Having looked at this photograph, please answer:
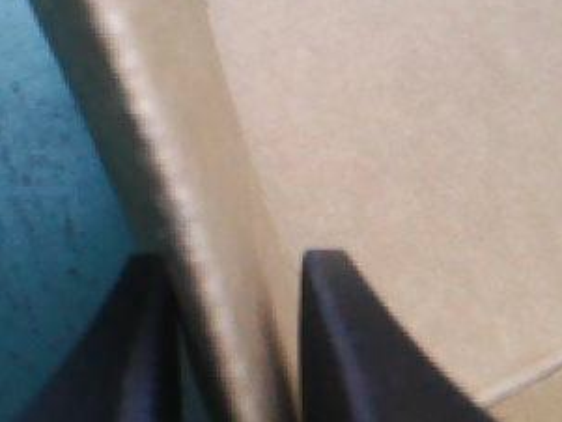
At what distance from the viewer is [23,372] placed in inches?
12.24

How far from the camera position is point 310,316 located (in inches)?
4.09

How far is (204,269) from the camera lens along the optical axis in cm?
10.8

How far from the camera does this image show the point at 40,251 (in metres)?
0.313

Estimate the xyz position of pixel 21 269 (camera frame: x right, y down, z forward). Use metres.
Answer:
(-0.087, 0.020, 0.311)

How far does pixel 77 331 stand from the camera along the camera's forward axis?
1.031 feet

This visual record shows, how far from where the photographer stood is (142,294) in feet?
0.349

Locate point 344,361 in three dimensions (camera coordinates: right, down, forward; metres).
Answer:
(0.006, 0.014, 0.091)

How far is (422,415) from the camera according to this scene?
83mm

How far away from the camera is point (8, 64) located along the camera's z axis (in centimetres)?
31.2

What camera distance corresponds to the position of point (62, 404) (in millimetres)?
86
